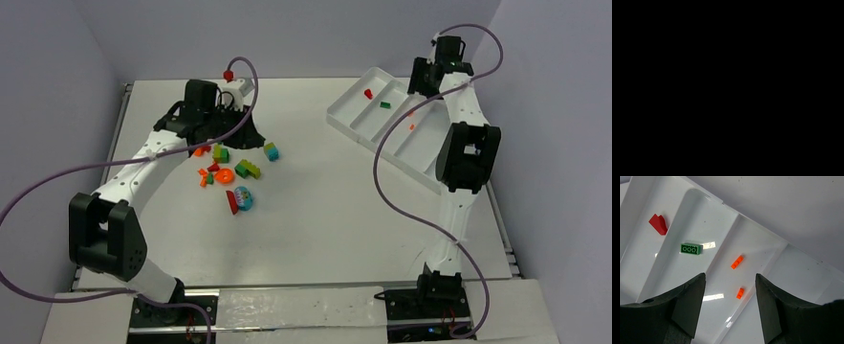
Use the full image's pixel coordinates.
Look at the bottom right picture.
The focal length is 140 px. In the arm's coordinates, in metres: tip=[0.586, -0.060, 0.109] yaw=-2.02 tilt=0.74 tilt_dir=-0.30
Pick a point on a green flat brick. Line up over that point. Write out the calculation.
Green flat brick: pixel (690, 249)
Where the gripper would land: (738, 263)
Offset right in the picture ≈ -0.081 m
Offset up in the picture ≈ 0.023 m
Picture right, in the arm's axes = (cos(yaw), sin(yaw)) = (cos(-2.02), sin(-2.02)) = (-0.434, -0.901)
Picture up, in the arm's axes = (-sin(yaw), cos(yaw)) = (0.901, -0.434)
Move = offset right × picture right + offset up × picture up = -0.081 × (-0.434, -0.901) + 0.023 × (0.901, -0.434) = (0.056, 0.063) m
Target = tip + move = (0.586, -0.060) + (0.056, 0.063) = (0.642, 0.003) m
Distance to move = √(0.056² + 0.063²) = 0.084 m
Already lined up (within 0.02 m)? 0.084 ≥ 0.02, so no
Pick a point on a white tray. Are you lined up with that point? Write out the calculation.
White tray: pixel (760, 256)
Where the gripper would land: (738, 263)
Offset right in the picture ≈ 0.035 m
Offset up in the picture ≈ 0.011 m
Picture right, in the arm's axes = (cos(yaw), sin(yaw)) = (cos(-2.02), sin(-2.02)) = (-0.434, -0.901)
Picture up, in the arm's axes = (-sin(yaw), cos(yaw)) = (0.901, -0.434)
Move = offset right × picture right + offset up × picture up = 0.035 × (-0.434, -0.901) + 0.011 × (0.901, -0.434) = (-0.005, -0.036) m
Target = tip + move = (0.586, -0.060) + (-0.005, -0.036) = (0.581, -0.096) m
Distance to move = √((-0.005)² + (-0.036)²) = 0.036 m
Lined up (within 0.02 m)? 0.036 ≥ 0.02, so no
